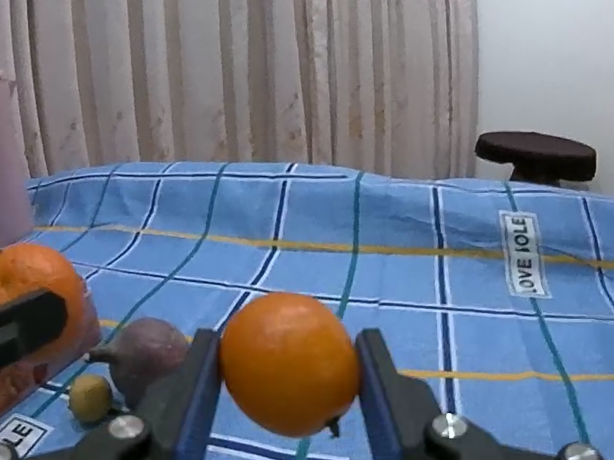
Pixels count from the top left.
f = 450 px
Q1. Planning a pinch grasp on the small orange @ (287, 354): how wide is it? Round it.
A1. around 3 centimeters

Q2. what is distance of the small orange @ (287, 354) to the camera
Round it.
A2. around 10 centimeters

